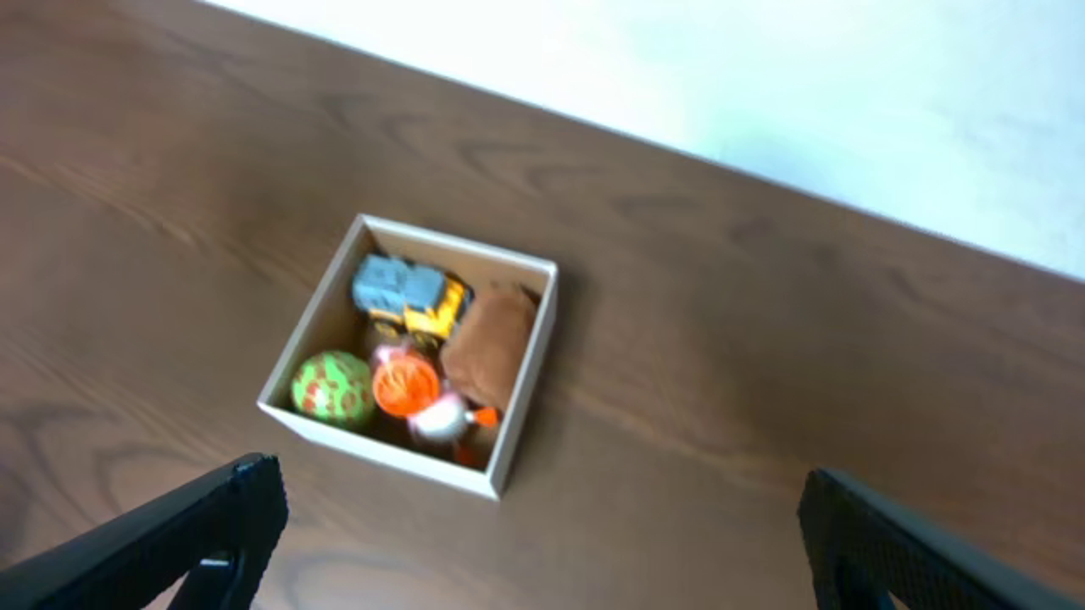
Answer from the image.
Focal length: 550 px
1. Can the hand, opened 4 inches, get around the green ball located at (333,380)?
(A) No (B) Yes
B
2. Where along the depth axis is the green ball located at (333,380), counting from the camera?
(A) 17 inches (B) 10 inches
A
